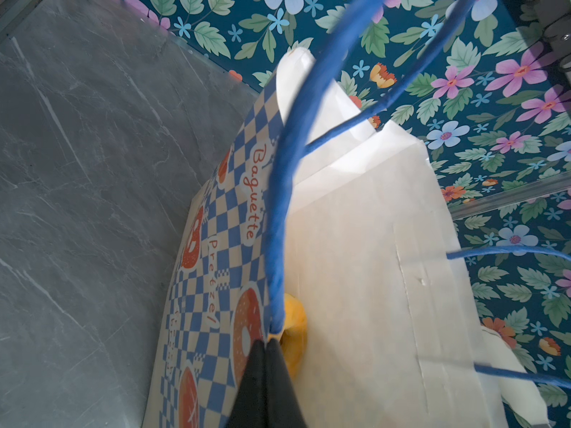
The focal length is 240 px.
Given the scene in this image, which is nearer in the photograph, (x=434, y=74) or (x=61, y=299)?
(x=61, y=299)

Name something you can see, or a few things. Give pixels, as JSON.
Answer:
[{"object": "blue cord handle", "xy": [279, 186]}]

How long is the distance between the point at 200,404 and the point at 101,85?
0.41m

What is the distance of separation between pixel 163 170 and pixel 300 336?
0.955 feet

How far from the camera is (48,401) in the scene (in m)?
0.21

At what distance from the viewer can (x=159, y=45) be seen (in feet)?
1.38

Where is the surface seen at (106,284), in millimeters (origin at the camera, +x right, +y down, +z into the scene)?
(-214, 78, 269)

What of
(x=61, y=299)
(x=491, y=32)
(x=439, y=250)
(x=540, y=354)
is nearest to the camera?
(x=439, y=250)

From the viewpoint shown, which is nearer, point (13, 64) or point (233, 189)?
point (233, 189)

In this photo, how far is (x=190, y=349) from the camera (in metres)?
0.16

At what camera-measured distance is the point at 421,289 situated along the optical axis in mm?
205

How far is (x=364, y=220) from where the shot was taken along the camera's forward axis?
0.26 m

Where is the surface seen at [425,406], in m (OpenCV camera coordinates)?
(0.105, 0.135, 0.185)

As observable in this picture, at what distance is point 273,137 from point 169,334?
0.677 ft

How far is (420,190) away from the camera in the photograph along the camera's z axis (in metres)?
0.21

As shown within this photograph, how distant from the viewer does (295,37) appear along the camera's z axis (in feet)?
1.50

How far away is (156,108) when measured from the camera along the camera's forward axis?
1.235ft

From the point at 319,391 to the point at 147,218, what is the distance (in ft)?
0.95
